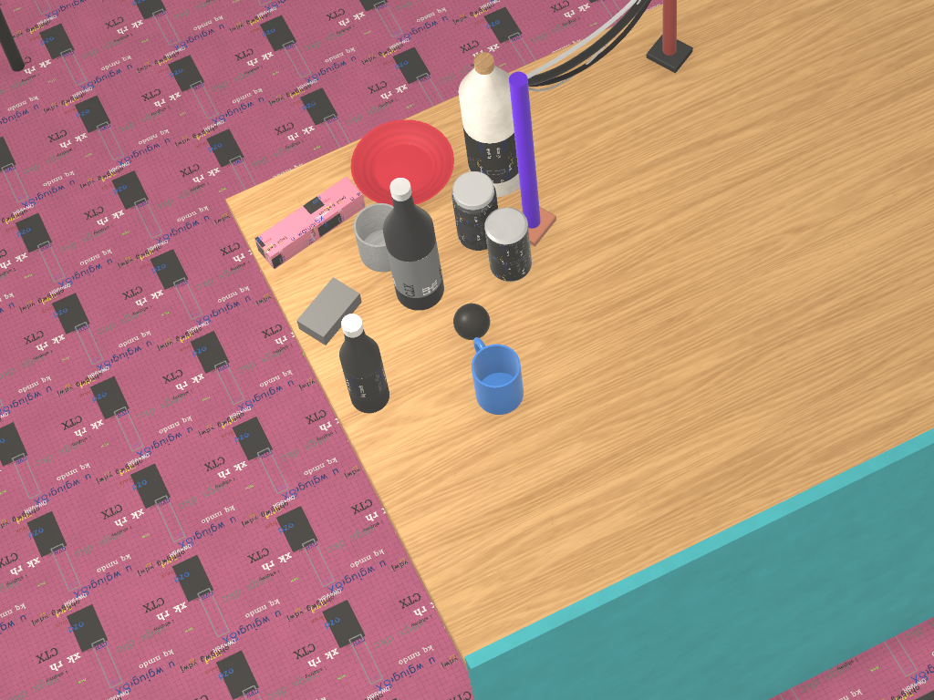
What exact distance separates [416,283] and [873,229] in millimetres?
719

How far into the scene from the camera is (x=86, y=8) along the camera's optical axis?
4601mm

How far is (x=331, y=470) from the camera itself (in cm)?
405.9

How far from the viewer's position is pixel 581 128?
3597 millimetres

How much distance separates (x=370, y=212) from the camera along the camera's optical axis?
348.0cm

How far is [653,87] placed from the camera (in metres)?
3.624

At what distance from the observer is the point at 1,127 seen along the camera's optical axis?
447.6 centimetres

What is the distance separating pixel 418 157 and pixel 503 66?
35.95 inches

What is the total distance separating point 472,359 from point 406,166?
16.79 inches

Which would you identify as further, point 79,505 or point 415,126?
point 79,505

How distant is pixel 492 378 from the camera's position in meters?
3.390

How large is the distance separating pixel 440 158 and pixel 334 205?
195mm

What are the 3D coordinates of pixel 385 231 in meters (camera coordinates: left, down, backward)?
(0.121, -0.177, -3.305)

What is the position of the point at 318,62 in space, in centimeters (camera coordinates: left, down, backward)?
(29.9, -58.0, -449.2)

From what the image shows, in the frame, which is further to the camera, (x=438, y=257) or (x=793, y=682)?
(x=793, y=682)

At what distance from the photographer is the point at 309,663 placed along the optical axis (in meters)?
3.886

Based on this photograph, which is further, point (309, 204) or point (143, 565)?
point (143, 565)
